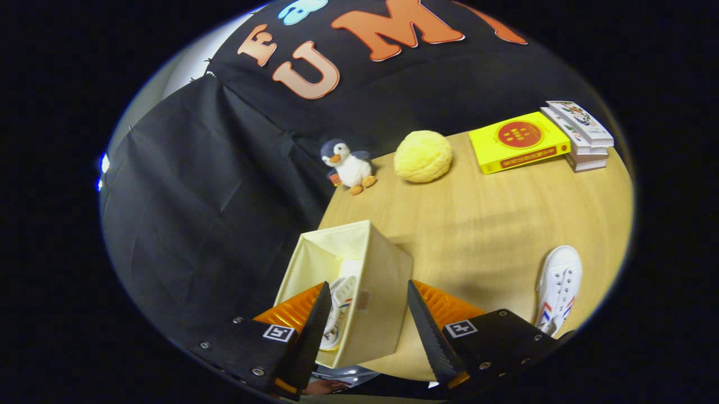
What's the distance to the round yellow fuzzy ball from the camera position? 0.424 m
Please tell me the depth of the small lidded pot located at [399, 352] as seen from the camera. This photo doesn't show any small lidded pot.
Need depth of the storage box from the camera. 0.237 m
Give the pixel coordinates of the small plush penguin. [348, 165]
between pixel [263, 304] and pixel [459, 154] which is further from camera Pixel [263, 304]
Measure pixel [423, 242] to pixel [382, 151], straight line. 0.599 m
